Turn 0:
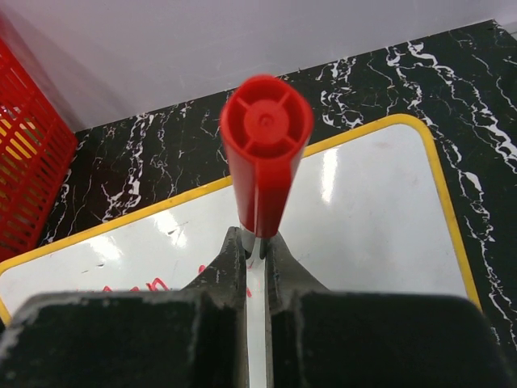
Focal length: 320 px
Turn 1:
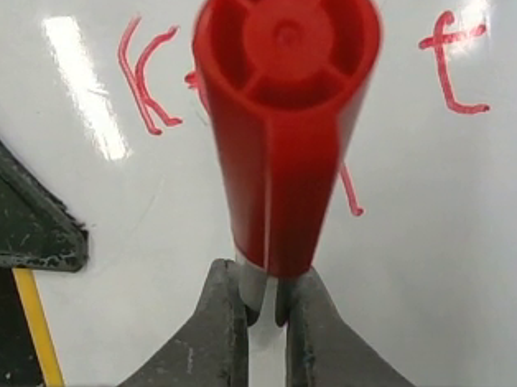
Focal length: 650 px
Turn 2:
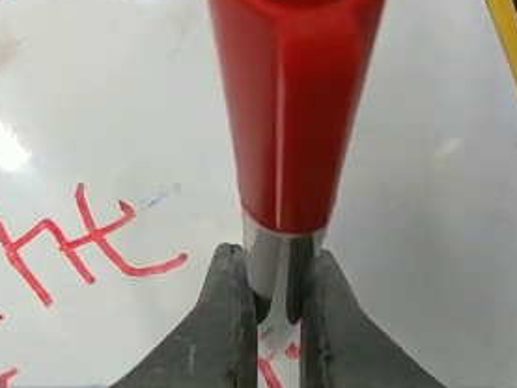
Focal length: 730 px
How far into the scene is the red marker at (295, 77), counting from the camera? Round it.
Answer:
About 5 centimeters
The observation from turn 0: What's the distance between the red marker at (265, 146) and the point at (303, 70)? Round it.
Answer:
About 52 centimeters
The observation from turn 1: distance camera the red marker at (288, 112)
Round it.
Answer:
About 5 centimeters
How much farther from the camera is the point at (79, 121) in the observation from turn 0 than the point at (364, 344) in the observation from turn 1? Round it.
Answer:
49 centimeters
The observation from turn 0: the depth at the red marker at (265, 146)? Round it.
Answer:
About 5 centimeters
